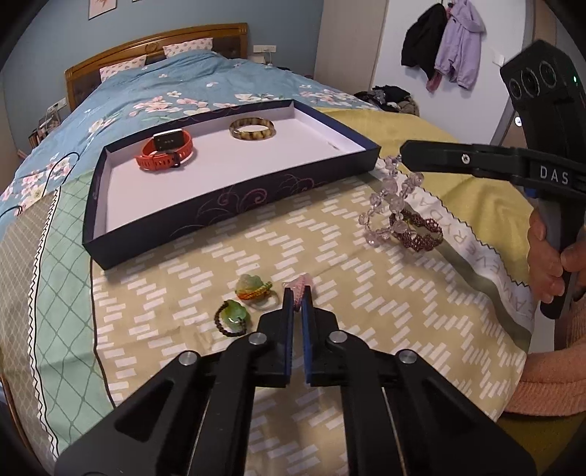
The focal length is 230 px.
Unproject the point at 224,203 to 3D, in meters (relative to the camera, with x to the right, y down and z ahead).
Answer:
(-0.053, -0.024, 0.160)

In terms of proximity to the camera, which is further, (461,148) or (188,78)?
(188,78)

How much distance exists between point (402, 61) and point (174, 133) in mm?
1806

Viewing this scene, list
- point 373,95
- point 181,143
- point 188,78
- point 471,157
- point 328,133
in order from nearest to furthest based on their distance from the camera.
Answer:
point 471,157 < point 181,143 < point 328,133 < point 188,78 < point 373,95

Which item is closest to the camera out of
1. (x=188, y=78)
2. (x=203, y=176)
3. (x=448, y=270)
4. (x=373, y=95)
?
(x=448, y=270)

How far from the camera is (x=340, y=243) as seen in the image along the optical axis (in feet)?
0.557

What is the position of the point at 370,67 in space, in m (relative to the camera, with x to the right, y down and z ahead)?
(0.674, -1.514, 1.521)

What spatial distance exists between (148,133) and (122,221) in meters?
0.144

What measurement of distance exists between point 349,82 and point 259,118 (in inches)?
83.45

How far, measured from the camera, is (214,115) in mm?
268

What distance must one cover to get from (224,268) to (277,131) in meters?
0.221

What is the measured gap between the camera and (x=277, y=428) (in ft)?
0.273

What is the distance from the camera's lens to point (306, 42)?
1829mm

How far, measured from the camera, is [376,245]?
172mm

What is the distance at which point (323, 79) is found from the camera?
2088 mm

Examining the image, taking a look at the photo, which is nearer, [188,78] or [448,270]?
[448,270]

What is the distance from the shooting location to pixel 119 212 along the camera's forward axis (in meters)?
0.165

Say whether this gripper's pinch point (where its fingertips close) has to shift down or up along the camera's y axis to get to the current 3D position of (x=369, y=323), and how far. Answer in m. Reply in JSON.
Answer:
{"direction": "down", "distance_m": 0.020}

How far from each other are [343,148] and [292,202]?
133 millimetres

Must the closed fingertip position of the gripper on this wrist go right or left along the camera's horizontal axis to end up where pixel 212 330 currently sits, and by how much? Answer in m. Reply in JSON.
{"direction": "left", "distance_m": 0.048}

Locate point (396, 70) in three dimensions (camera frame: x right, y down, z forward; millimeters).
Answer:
(825, -1359, 1336)

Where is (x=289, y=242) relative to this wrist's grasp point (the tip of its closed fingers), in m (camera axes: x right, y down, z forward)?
(-0.005, -0.030, 0.035)

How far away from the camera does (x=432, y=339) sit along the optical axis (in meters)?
0.121

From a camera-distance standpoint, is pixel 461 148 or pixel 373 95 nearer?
pixel 461 148

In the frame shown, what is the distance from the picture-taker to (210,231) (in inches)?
6.46

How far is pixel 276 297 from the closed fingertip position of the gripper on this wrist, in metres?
0.013

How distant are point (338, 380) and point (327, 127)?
0.299 m
